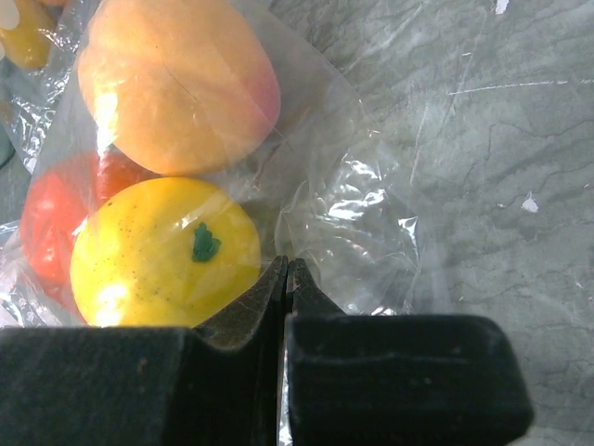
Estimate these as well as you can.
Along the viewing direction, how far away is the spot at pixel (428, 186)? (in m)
That's 0.135 m.
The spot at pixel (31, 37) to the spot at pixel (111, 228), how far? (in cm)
Close to 30.1 cm.
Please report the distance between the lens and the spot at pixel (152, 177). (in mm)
Maybe 147 mm.
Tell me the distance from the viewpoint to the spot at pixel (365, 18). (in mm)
It's roughly 150 mm from the lens.
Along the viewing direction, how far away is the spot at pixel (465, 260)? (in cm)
It's about 12.7 cm away.
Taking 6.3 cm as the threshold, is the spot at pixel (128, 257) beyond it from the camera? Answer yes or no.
Yes
